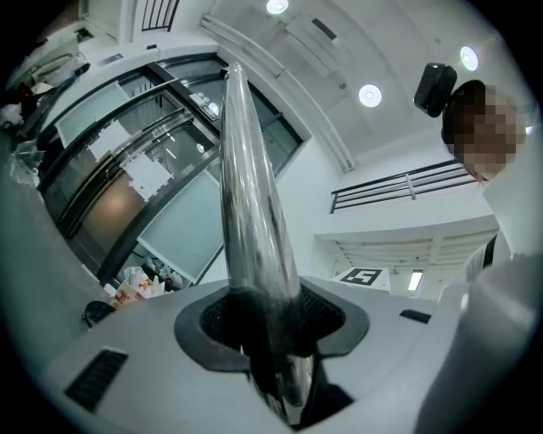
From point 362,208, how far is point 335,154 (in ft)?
6.427

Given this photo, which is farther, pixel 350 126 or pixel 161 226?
pixel 350 126

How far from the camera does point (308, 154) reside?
248.9 centimetres

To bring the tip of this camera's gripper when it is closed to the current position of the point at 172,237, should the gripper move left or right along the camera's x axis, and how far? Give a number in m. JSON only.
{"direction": "left", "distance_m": 1.157}

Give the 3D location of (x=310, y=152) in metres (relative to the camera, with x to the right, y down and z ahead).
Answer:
(0.882, -1.367, 2.546)

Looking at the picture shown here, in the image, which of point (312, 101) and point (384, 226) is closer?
point (384, 226)

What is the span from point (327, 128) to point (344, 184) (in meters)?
1.479

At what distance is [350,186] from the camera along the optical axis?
8.402 feet

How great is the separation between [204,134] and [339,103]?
3109 mm

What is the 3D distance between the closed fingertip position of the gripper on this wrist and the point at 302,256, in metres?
2.034

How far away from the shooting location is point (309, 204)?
2237 millimetres

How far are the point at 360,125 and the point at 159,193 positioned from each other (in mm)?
4193

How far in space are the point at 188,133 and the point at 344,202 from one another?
2.968 m

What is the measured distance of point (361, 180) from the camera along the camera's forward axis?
2.452 m

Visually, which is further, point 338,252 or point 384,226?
point 338,252

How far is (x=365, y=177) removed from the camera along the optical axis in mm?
2404

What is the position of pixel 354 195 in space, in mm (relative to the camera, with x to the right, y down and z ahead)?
(1701, -397, 2285)

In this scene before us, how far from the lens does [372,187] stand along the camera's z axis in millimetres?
2044

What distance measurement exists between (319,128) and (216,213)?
3172 millimetres

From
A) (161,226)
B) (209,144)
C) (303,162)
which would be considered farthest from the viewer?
(303,162)

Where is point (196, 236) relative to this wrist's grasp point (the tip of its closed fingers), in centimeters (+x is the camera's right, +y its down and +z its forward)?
(-91.4, 20.8, 135.2)

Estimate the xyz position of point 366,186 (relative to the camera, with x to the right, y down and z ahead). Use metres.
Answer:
(1.924, -0.580, 2.169)

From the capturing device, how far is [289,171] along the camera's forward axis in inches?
81.74

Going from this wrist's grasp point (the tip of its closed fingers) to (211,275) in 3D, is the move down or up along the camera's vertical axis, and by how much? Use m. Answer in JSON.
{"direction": "down", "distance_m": 0.641}

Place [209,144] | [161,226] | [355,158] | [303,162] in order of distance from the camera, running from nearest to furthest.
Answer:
[161,226] → [209,144] → [303,162] → [355,158]

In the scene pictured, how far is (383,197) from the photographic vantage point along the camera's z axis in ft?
5.692

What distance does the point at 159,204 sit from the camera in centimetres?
123.3
